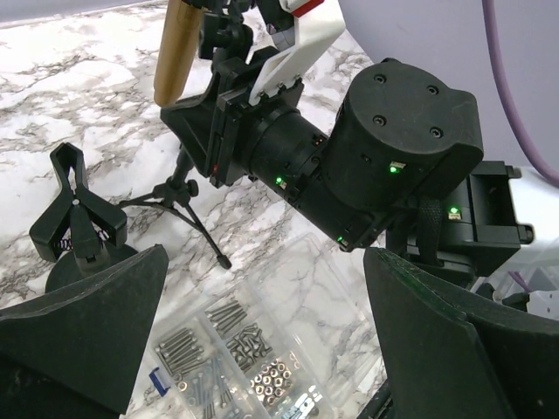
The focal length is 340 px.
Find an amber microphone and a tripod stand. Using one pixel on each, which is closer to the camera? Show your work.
Amber microphone: at (183, 19), depth ≈ 25.8 cm
Tripod stand: at (177, 191), depth ≈ 40.3 cm
Comparison: 25.8 < 40.3
Closer: amber microphone
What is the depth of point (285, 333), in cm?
45.6
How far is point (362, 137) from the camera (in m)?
0.156
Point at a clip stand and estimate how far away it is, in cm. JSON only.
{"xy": [93, 249], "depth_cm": 21.3}
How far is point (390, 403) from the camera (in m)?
0.482
